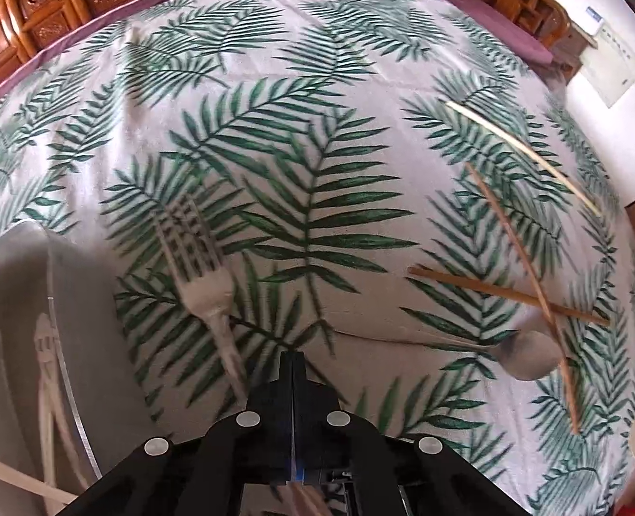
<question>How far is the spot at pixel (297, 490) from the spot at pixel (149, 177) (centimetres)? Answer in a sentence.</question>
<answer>The spot at pixel (297, 490) and the spot at pixel (149, 177) are 18.5cm apart.</answer>
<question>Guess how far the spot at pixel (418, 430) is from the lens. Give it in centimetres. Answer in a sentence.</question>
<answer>The estimated depth of the spot at pixel (418, 430) from the camera is 11.8cm.</answer>
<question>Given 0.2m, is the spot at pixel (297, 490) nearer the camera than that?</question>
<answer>Yep.</answer>
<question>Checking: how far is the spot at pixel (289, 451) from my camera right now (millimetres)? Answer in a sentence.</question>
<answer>The spot at pixel (289, 451) has a depth from the camera of 65mm.</answer>
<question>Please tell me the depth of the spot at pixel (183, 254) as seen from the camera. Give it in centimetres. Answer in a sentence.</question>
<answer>Relative to the camera, the spot at pixel (183, 254) sits at a depth of 13.5cm.</answer>
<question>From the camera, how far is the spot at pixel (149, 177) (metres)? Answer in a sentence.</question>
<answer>The z-distance from the camera to the spot at pixel (149, 177) is 0.148m.</answer>
